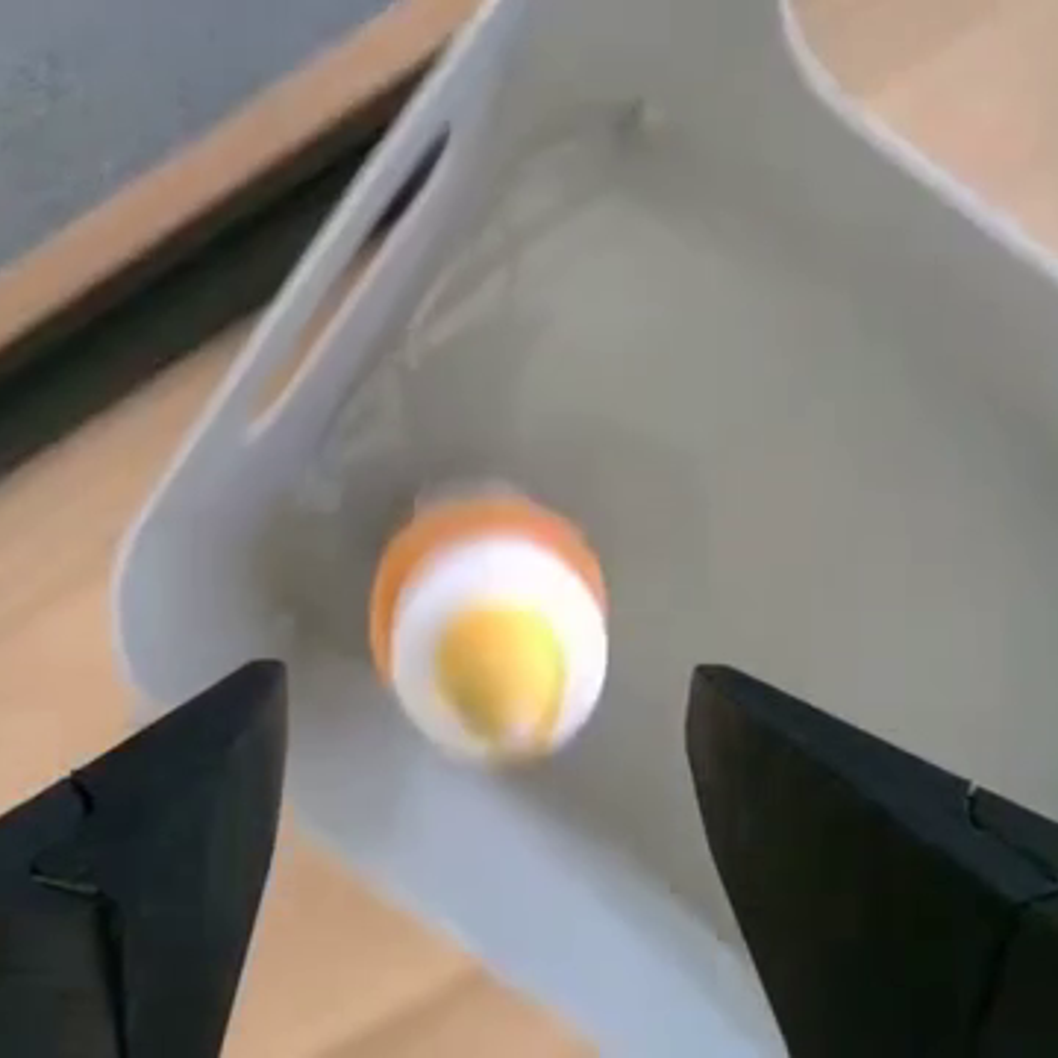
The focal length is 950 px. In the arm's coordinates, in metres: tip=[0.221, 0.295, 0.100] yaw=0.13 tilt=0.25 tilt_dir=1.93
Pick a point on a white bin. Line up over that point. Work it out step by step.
White bin: pixel (938, 504)
Spot straight below the gripper: (484, 700)
Offset right in the picture ≈ 0.101 m
Offset up in the picture ≈ 0.016 m
Picture right, in the arm's axes = (cos(yaw), sin(yaw)) = (cos(0.13), sin(0.13)) = (0.992, 0.130)
Picture up, in the arm's axes = (-sin(yaw), cos(yaw)) = (-0.130, 0.992)
Move = offset right × picture right + offset up × picture up = 0.101 × (0.992, 0.130) + 0.016 × (-0.130, 0.992) = (0.098, 0.029) m
Target = tip + move = (0.221, 0.295) + (0.098, 0.029) = (0.319, 0.324) m
Distance to move = √(0.098² + 0.029²) = 0.102 m
Already lined up (within 0.02 m)? 0.102 ≥ 0.02, so no
